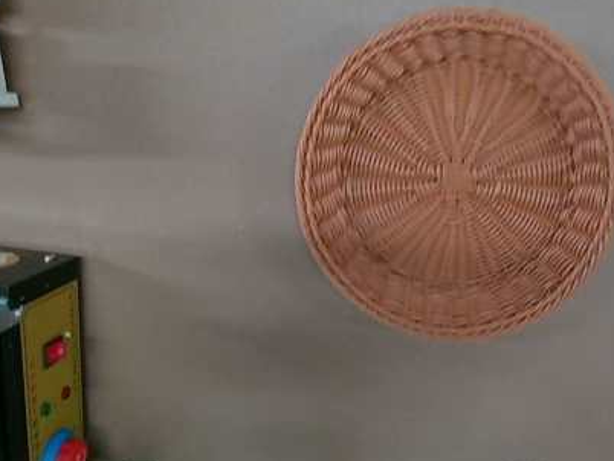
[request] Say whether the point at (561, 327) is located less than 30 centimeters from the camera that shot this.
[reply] No
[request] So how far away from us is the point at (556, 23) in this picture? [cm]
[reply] 52.9 centimeters
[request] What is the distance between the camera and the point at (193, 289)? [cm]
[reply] 64.5 centimeters
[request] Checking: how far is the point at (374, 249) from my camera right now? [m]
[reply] 0.585 meters
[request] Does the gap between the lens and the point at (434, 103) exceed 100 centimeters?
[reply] No
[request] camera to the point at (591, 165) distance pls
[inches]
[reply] 20.3 inches
